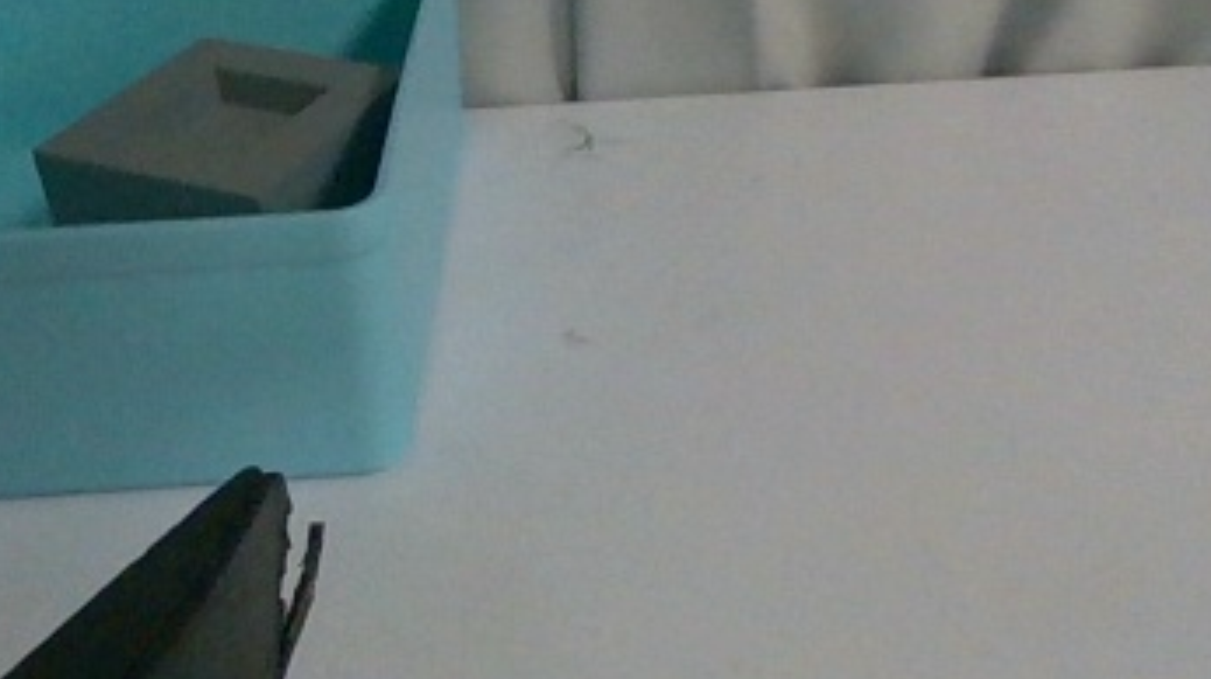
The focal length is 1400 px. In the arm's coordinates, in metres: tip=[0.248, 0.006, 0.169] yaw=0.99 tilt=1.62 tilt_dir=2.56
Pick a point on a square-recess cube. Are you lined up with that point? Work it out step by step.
Square-recess cube: at (236, 131)
Going straight down, the gripper lands: below the image
Gap right in the image ≈ -0.163 m
Gap up in the image ≈ 0.341 m
Image right, in the arm's axes = (cos(yaw), sin(yaw)) = (cos(0.99), sin(0.99)) = (0.549, 0.836)
Image up, in the arm's axes = (-sin(yaw), cos(yaw)) = (-0.836, 0.549)
Move = gap right × image right + gap up × image up = -0.163 × (0.549, 0.836) + 0.341 × (-0.836, 0.549) = (-0.375, 0.051) m
Goal = tip + move = (0.248, 0.006) + (-0.375, 0.051) = (-0.127, 0.057) m
Distance to move = √((-0.375)² + 0.051²) = 0.378 m
Lined up (within 0.02 m)? 0.378 ≥ 0.02, so no
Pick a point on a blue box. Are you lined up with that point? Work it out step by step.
Blue box: at (173, 351)
Going straight down, the gripper lands: below the image
Gap right in the image ≈ -0.164 m
Gap up in the image ≈ 0.257 m
Image right, in the arm's axes = (cos(yaw), sin(yaw)) = (cos(0.99), sin(0.99)) = (0.549, 0.836)
Image up, in the arm's axes = (-sin(yaw), cos(yaw)) = (-0.836, 0.549)
Move = gap right × image right + gap up × image up = -0.164 × (0.549, 0.836) + 0.257 × (-0.836, 0.549) = (-0.305, 0.004) m
Goal = tip + move = (0.248, 0.006) + (-0.305, 0.004) = (-0.057, 0.010) m
Distance to move = √((-0.305)² + 0.004²) = 0.305 m
Lined up (within 0.02 m)? 0.305 ≥ 0.02, so no
